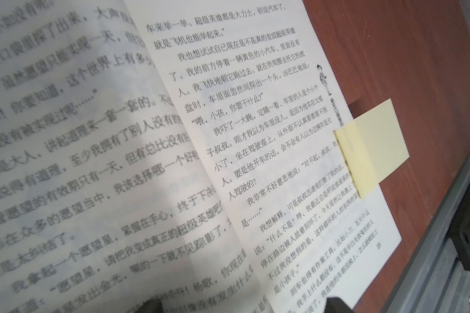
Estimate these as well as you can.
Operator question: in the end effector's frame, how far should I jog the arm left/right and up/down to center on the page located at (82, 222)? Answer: left: 6.7 centimetres and up: 3.2 centimetres
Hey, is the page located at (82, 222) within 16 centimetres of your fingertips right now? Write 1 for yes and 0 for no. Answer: 1
